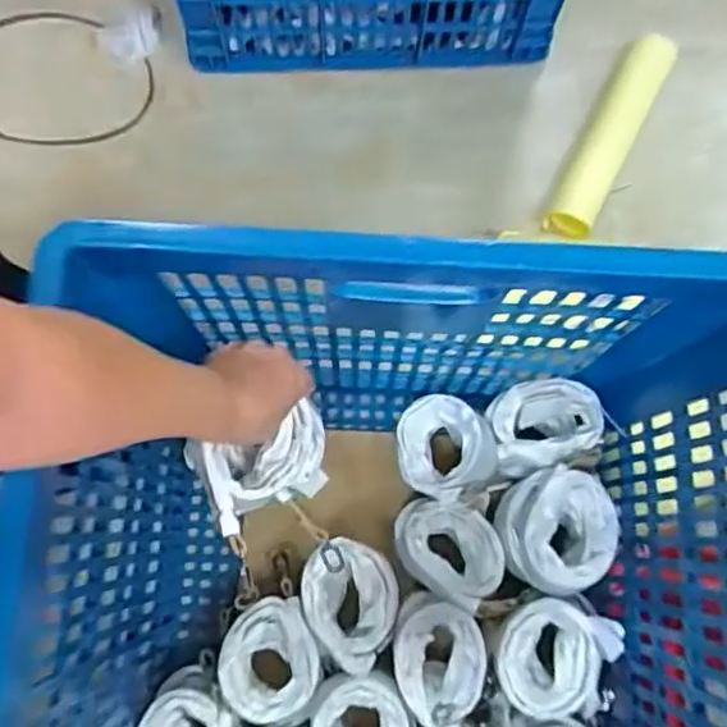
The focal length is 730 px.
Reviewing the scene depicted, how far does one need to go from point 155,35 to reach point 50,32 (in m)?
0.14

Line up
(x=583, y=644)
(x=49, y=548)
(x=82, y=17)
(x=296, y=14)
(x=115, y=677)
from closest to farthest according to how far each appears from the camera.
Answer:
1. (x=49, y=548)
2. (x=115, y=677)
3. (x=583, y=644)
4. (x=296, y=14)
5. (x=82, y=17)

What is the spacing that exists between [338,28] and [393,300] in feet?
1.63

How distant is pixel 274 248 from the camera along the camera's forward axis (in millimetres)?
447

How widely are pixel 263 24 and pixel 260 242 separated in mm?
532

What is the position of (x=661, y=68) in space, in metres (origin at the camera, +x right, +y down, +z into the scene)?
(0.368, -0.365, 0.907)

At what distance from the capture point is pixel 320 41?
0.90 meters

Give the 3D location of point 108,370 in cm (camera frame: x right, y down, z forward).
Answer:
(-12.2, 0.3, 35.1)

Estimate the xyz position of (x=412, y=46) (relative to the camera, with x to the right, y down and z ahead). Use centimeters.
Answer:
(6.1, -39.4, 91.2)

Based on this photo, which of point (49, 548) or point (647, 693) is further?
point (647, 693)

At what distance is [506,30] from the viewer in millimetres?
889

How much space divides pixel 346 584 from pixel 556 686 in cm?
21.5

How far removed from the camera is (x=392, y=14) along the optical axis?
847mm

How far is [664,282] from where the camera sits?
1.511 feet

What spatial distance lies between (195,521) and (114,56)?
1.904ft

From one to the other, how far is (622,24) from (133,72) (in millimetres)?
671

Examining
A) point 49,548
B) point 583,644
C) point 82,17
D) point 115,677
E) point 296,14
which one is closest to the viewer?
point 49,548

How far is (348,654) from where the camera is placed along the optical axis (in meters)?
0.68

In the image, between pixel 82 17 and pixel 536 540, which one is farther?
pixel 82 17

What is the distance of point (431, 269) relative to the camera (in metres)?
0.46

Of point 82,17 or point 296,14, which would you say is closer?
point 296,14

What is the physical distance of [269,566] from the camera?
2.546 feet

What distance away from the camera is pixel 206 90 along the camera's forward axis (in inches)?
36.51
